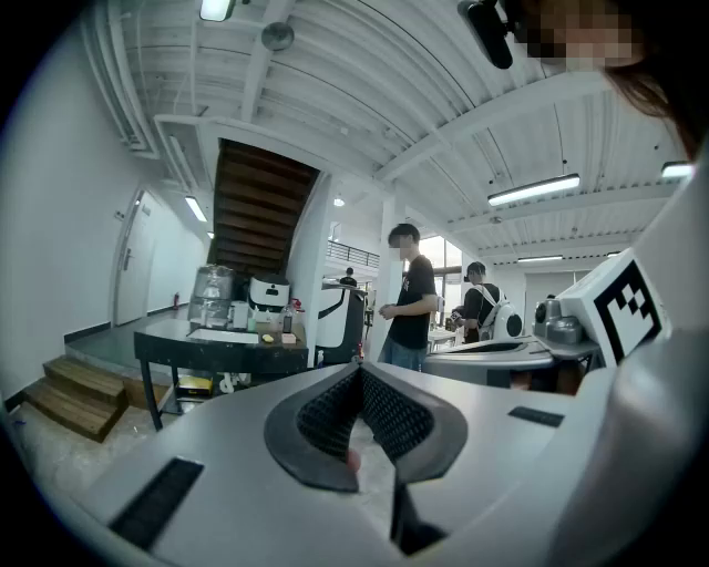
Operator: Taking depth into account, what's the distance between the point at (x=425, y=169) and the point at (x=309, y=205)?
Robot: about 1.85 m
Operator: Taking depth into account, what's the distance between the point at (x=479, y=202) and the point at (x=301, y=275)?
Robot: about 3.01 m
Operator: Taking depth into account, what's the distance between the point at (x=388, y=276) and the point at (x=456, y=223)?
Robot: about 2.14 m
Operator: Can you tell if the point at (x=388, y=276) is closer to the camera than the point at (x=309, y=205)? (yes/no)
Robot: yes
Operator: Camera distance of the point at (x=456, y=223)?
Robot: about 2.93 m
